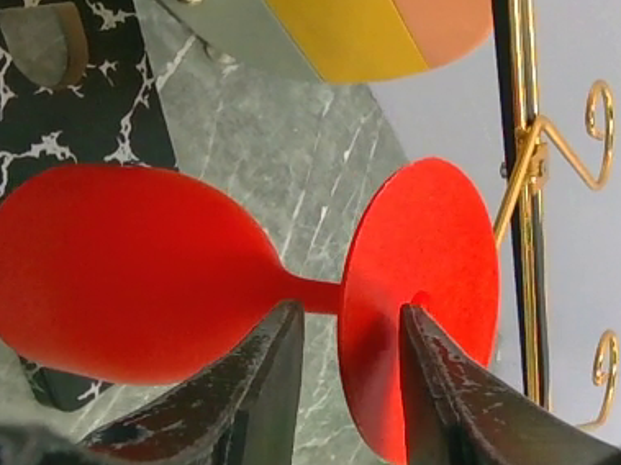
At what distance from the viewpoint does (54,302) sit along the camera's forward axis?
0.691ft

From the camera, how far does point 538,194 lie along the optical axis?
0.806ft

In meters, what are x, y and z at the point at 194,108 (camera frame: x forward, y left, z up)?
(0.484, 0.086, 0.092)

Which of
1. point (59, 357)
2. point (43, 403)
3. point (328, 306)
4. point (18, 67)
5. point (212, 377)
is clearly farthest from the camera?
point (43, 403)

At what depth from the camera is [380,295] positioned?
139 mm

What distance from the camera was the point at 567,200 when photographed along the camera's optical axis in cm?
74.5

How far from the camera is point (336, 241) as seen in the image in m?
0.654

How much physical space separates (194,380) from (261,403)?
1.4 centimetres

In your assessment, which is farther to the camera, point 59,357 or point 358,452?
point 358,452

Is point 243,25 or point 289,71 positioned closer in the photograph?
point 243,25

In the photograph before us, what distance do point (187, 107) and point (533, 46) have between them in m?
0.304

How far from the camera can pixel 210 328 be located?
0.193 meters

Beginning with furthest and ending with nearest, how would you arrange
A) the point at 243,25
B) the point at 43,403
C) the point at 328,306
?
the point at 243,25
the point at 43,403
the point at 328,306

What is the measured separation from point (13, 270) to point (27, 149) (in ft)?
0.508

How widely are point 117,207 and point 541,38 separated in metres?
0.487

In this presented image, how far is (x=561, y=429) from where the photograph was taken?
7.5 cm

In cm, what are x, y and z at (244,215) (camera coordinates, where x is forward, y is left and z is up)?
(21.6, 2.1, 0.6)

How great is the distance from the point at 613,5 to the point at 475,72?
0.150 meters

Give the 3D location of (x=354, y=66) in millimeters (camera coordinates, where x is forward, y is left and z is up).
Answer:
(432, -30, 112)

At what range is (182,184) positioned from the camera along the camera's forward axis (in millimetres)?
219

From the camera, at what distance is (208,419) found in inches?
3.19

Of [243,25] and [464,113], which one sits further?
[464,113]

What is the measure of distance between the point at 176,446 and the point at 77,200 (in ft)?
0.529
